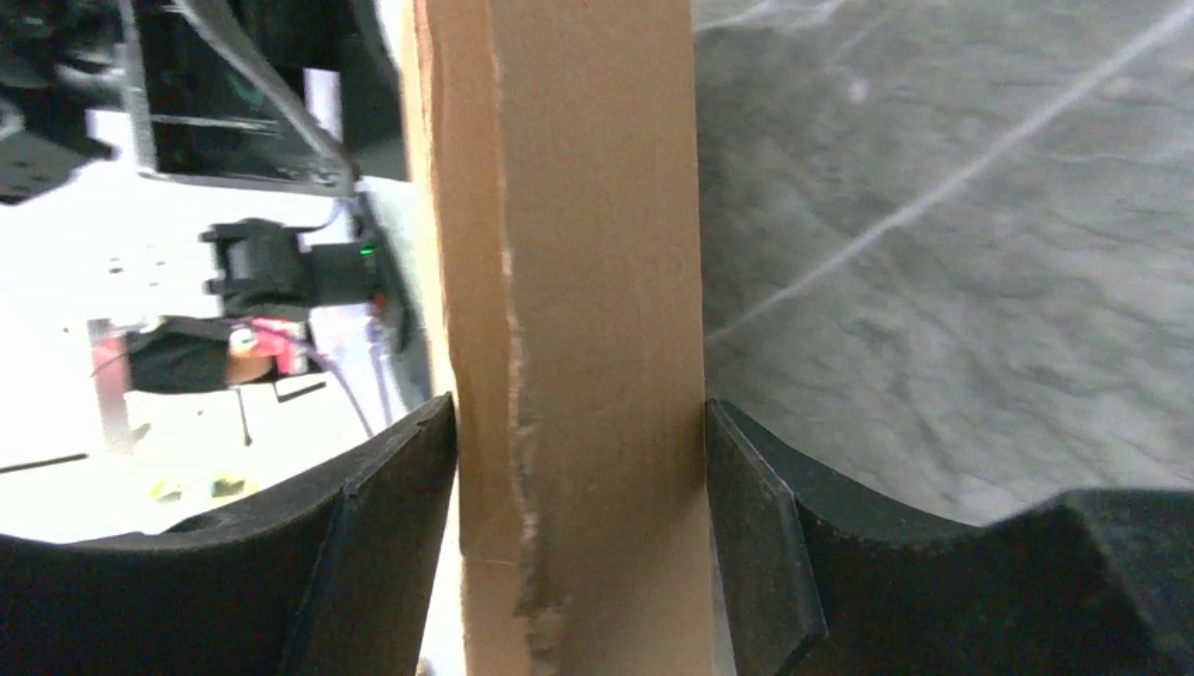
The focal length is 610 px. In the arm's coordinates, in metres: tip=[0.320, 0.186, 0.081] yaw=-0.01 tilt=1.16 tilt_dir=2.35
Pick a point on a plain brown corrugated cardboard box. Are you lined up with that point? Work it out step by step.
Plain brown corrugated cardboard box: pixel (545, 83)
Where the gripper would land if lowered vertically: (788, 375)
Offset right in the picture ~ 0.013 m, ignoring height (the point only appears left of the landing spot because of the viewpoint)
Offset up in the picture ~ 0.071 m
Picture right, in the arm's axes = (cos(yaw), sin(yaw)) = (cos(-0.01), sin(-0.01)) = (1.000, -0.010)
Picture up, in the arm's axes = (-sin(yaw), cos(yaw)) = (0.010, 1.000)
Move = offset right * picture right + offset up * picture up = 0.013 * (1.000, -0.010) + 0.071 * (0.010, 1.000) = (0.014, 0.071) m
Target = tip + move = (0.320, 0.186) + (0.014, 0.071) = (0.334, 0.257) m
Length of the move = sqrt(0.014**2 + 0.071**2) = 0.072 m
Lined up (within 0.02 m)? 0.072 >= 0.02, so no
